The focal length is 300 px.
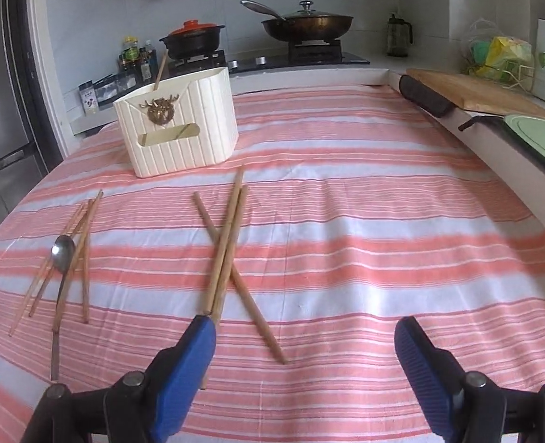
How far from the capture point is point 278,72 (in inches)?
28.63

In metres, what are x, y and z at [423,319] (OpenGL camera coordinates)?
(0.101, -0.066, -0.174)

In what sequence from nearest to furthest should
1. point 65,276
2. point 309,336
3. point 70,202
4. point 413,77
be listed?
point 309,336 → point 65,276 → point 70,202 → point 413,77

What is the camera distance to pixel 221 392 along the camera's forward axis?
156 mm

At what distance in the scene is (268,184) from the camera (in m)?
0.347

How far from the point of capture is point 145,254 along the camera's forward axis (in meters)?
0.274

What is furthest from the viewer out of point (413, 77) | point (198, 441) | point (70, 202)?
point (413, 77)

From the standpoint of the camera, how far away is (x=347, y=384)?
14.7 cm

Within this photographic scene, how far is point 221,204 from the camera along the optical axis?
323mm

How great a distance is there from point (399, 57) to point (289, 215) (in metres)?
1.087

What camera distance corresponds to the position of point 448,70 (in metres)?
0.729

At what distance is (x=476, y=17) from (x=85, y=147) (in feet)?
3.961

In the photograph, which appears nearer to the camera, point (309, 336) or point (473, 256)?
point (309, 336)

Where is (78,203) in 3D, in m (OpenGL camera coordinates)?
(-0.310, 0.033, -0.398)

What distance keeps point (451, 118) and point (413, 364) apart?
43.8 centimetres

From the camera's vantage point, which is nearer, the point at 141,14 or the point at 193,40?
the point at 193,40

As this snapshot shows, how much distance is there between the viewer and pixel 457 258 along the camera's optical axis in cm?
21.0

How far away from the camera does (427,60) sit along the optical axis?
0.858 metres

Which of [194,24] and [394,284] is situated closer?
[394,284]

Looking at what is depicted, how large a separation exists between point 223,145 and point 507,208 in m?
0.373

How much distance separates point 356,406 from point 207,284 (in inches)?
5.78

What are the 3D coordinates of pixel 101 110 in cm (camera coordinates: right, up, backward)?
(-56.6, 36.5, -80.5)

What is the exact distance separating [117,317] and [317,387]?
0.169 metres
